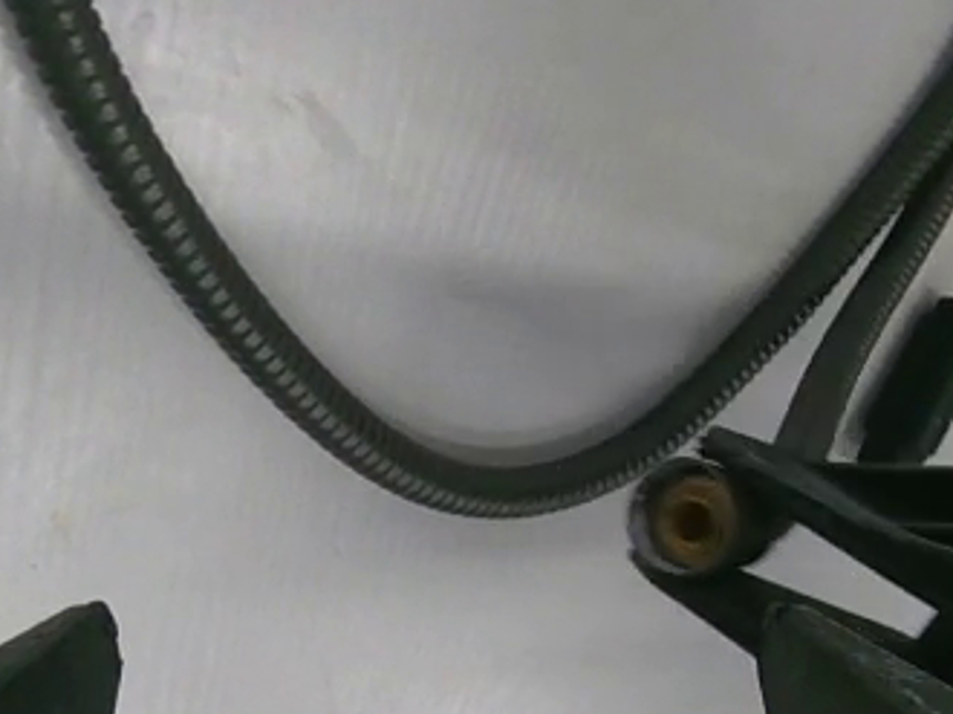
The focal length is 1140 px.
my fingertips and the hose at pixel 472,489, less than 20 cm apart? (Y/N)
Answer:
Y
